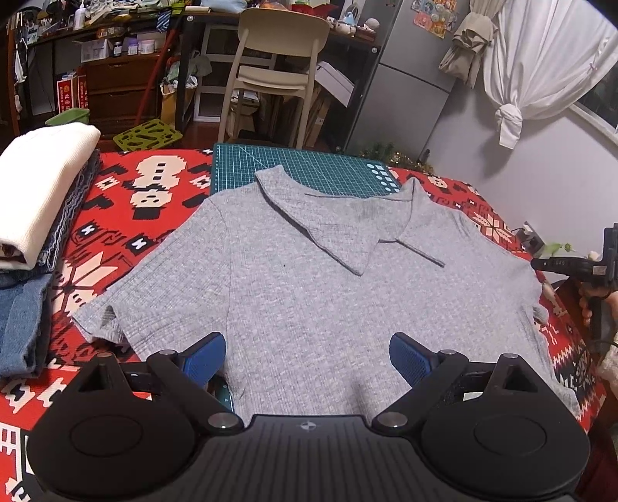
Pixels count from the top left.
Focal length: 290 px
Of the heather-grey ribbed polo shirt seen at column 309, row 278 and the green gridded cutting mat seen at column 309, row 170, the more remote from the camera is the green gridded cutting mat.
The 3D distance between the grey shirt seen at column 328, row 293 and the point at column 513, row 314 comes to 264 millimetres.
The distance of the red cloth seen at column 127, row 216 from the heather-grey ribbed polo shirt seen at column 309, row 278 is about 205 millimetres.
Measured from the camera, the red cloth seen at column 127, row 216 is 261 millimetres away.
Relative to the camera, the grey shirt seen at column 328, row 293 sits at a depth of 258 millimetres.
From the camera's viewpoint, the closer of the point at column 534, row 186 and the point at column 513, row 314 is the point at column 513, row 314.
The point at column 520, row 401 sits 56 millimetres from the camera.
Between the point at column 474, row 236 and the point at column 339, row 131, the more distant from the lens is the point at column 339, row 131.
